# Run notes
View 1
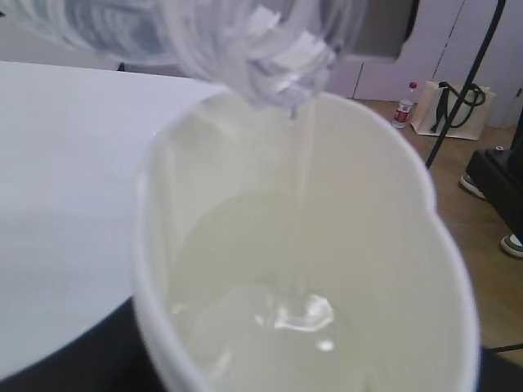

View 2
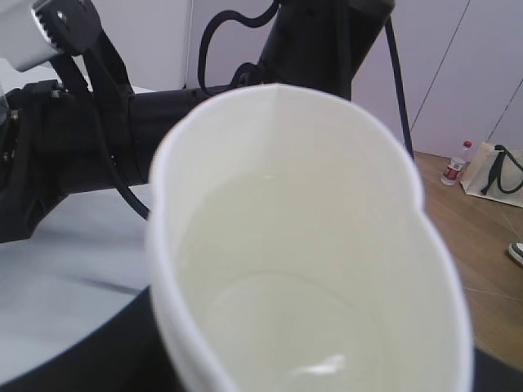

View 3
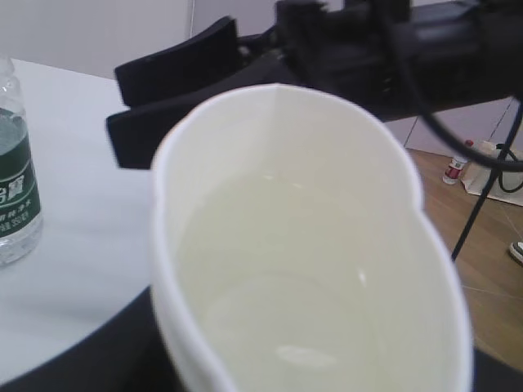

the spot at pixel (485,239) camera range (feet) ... 5.6
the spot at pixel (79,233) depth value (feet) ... 0.9
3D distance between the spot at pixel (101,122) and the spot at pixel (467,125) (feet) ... 7.0
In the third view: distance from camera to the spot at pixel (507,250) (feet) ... 5.5
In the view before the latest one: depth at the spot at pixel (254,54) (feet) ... 6.2
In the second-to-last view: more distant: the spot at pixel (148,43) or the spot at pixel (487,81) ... spot at pixel (487,81)
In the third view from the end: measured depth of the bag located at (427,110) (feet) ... 6.6
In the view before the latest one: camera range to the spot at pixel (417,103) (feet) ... 6.8
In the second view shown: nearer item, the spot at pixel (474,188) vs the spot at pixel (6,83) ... spot at pixel (6,83)
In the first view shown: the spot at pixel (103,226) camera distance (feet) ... 0.9
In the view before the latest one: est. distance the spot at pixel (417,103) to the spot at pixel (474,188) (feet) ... 1.7
